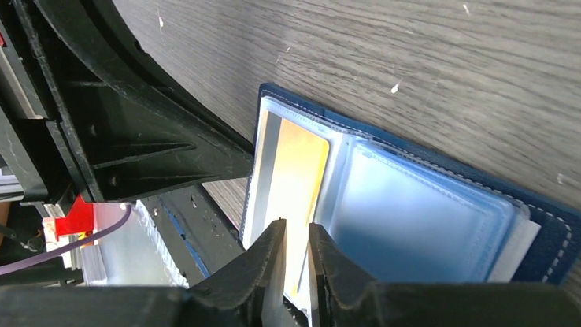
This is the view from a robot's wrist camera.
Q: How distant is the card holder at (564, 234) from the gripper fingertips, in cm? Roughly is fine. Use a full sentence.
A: The separation between the fingertips and the card holder at (564, 234) measures 9 cm.
